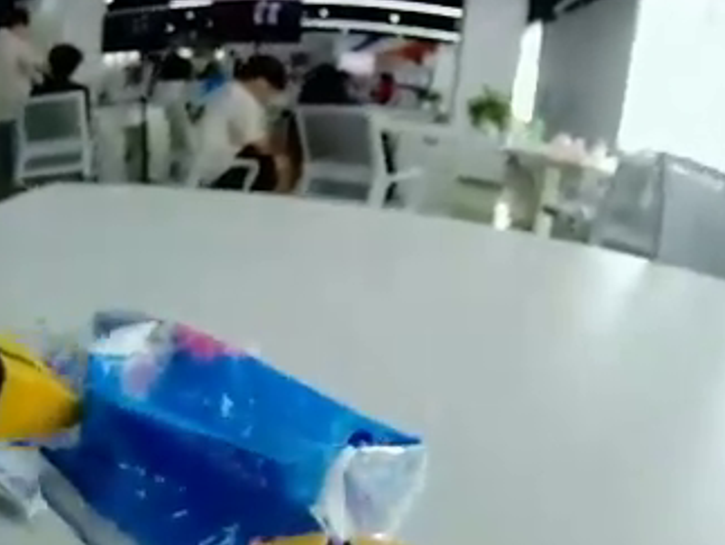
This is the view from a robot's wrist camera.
1. Camera-to-spot at pixel <681, 16> range? (in centimetres) Reply in plain English.
259.5 cm.
2. Please report the distance between the lens and the spot at pixel <499, 431>. (in centimetres) Reply in plain English.
34.8 cm, roughly.
3. Given the spot at pixel <501, 234> and the spot at pixel <418, 108>, return the one closer to the camera. Reply in plain English.
The spot at pixel <501, 234> is nearer the lens.
4. Distance from camera to the spot at pixel <173, 537>: does it exceed 20 cm?
no
5. Need depth of the spot at pixel <189, 413> from the camera. (in centimetres) Reply in plain English.
Looks like 15.9 cm.
6. The spot at pixel <416, 128> — depth? (in centimetres) Reply in plain English.
About 283.4 cm.
